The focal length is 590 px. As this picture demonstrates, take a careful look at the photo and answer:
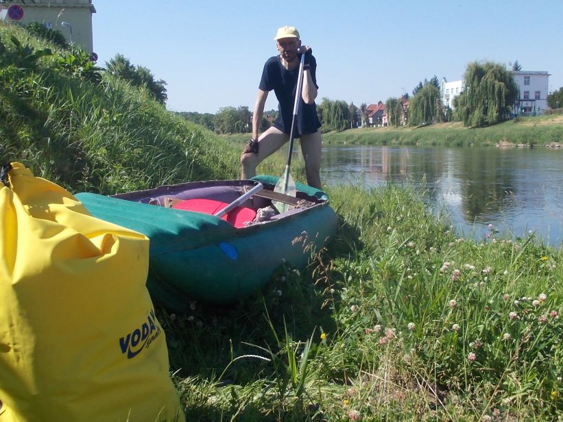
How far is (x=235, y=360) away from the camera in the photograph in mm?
2965

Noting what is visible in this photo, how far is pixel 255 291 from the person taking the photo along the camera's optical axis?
11.6 feet

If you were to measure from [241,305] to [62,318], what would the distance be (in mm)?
1800

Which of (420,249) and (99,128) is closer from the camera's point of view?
(420,249)

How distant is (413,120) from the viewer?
66.8 metres

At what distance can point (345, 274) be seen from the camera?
12.4 feet

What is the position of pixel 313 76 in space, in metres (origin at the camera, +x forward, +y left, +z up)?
(6.25, -0.34, 1.42)

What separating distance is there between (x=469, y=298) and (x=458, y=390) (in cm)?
56

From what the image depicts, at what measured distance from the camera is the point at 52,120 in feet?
19.5

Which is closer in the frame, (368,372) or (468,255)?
(368,372)

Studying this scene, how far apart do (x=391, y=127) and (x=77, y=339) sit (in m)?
70.4

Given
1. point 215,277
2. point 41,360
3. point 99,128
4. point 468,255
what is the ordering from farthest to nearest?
point 99,128, point 468,255, point 215,277, point 41,360

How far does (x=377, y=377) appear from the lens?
250 centimetres

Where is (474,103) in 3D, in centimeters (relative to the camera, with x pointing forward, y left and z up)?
(5227, -1710, 949)

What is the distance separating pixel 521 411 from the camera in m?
2.38

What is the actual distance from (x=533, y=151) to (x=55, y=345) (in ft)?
109

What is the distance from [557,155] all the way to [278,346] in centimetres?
2683

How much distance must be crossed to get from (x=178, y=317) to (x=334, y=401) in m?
1.10

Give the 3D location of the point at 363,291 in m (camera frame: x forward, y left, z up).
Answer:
(3.62, -0.50, -0.49)

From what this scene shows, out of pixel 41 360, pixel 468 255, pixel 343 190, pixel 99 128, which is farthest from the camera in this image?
pixel 343 190

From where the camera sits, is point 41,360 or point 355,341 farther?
point 355,341

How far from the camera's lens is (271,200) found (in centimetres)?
564

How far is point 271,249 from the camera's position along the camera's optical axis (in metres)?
3.67
